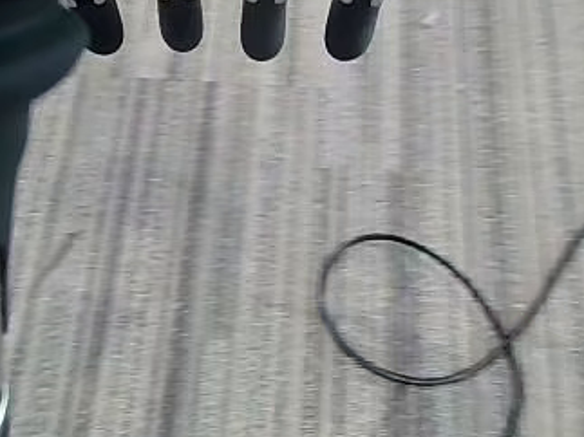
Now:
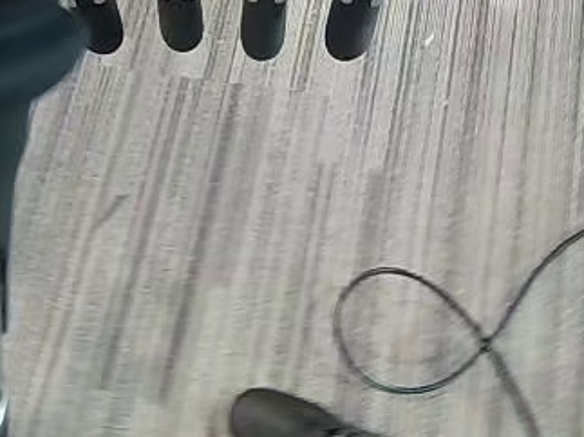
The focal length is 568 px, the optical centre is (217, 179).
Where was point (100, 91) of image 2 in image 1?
hidden
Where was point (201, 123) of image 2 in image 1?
[170, 132]
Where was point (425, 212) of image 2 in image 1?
[460, 215]
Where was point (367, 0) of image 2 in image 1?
on the gripper
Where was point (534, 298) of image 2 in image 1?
out of view
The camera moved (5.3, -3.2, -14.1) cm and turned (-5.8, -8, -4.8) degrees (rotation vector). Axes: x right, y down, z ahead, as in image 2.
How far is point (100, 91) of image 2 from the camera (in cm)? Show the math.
In image 1: hidden, so can't triangulate
Estimated depth: about 68.6 cm
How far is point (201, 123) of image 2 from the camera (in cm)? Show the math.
In image 1: (170, 132)
Lens distortion: small
Without the rotation = (170, 132) rotated by (5.8, 8, 4.8) degrees = (256, 73)
Parallax in x = 256 - 201 = 55 px
Pixels from centre = 256 - 217 = 39 px
Depth = (focal length * move right - pixels from centre * move ahead) / parallax = (568 * 5.3 - 39 * (-14.1)) / 55 = (3010.4 - (-549.9)) / 55 = 3560.3 / 55 = 64.7 cm
